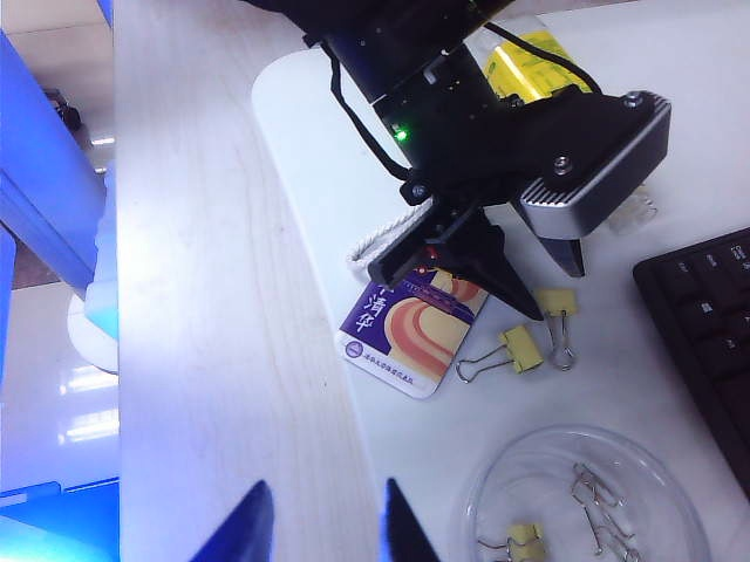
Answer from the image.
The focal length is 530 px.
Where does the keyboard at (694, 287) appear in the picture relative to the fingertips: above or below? Above
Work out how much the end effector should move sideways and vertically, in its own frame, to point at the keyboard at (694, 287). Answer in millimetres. Right 193 mm, then down 91 mm
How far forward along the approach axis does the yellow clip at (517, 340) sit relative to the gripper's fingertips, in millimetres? 194 mm
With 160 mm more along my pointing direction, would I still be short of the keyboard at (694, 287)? Yes
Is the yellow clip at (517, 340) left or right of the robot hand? Right
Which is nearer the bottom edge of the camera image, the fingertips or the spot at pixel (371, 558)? The spot at pixel (371, 558)
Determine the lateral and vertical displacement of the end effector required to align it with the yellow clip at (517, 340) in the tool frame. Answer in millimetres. Right 86 mm, then down 117 mm
